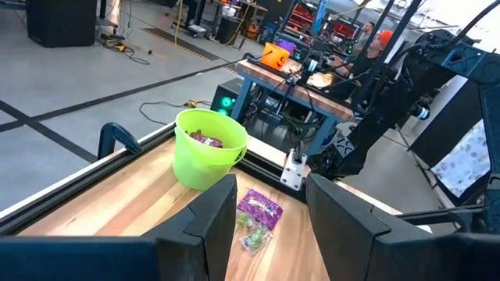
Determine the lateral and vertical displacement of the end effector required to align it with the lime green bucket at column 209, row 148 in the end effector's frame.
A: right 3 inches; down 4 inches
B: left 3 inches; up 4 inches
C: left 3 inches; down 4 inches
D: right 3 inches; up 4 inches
C
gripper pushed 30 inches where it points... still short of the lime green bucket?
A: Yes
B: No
B
